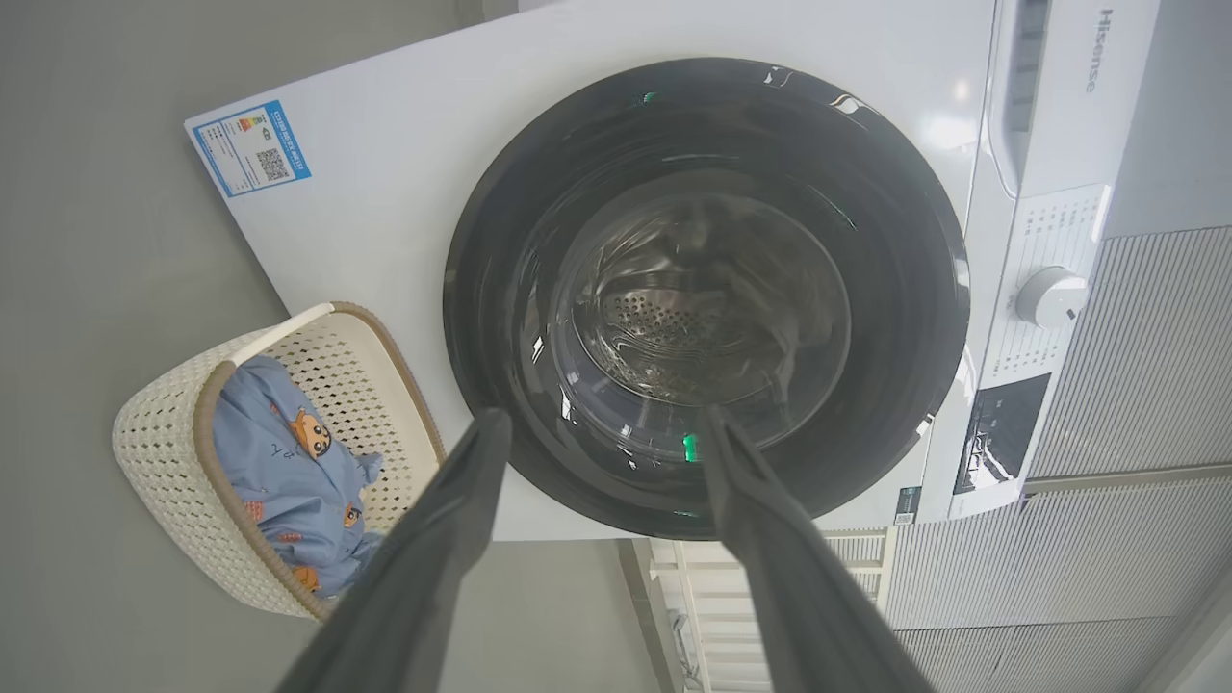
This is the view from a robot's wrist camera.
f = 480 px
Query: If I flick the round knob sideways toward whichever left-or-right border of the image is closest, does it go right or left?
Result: right
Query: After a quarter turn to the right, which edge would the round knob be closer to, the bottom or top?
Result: bottom
